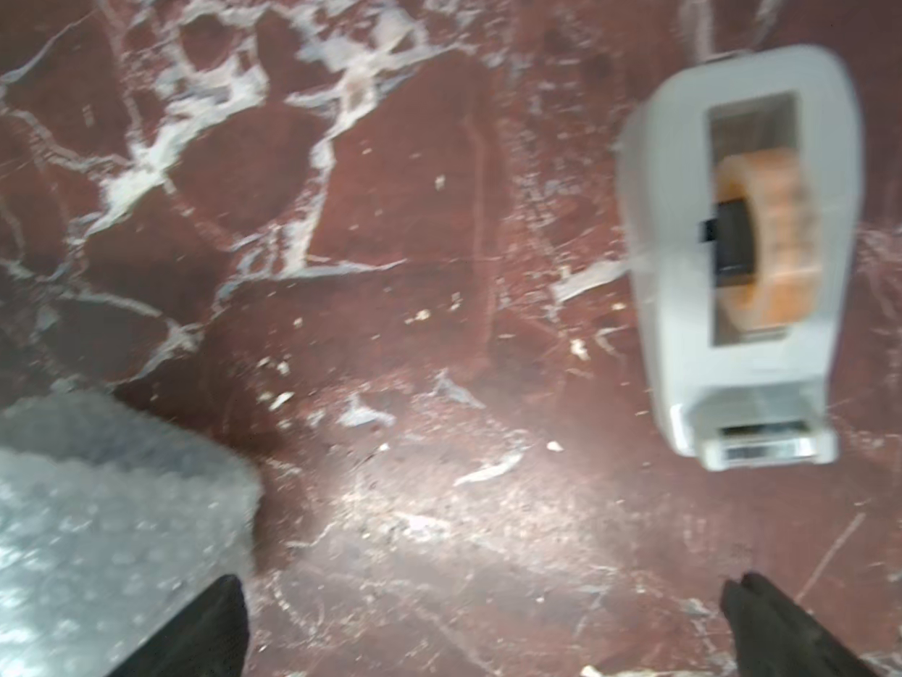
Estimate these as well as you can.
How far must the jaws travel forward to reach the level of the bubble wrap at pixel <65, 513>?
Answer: roughly 0.047 metres
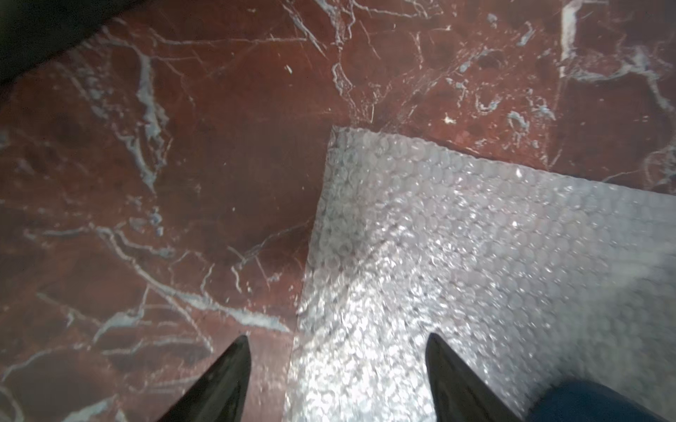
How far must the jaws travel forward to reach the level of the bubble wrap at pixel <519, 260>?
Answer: roughly 0.064 metres
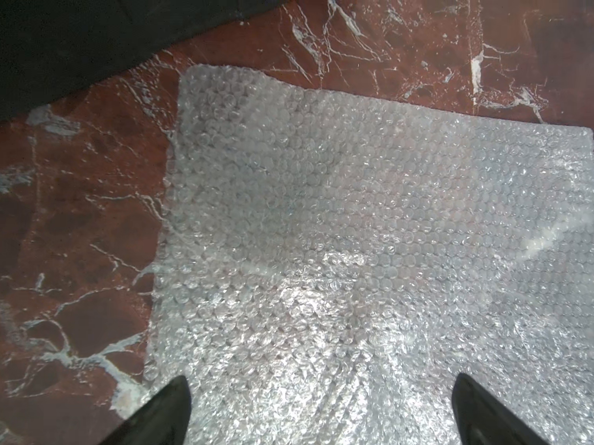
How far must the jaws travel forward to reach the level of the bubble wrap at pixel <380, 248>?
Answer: roughly 0.129 metres
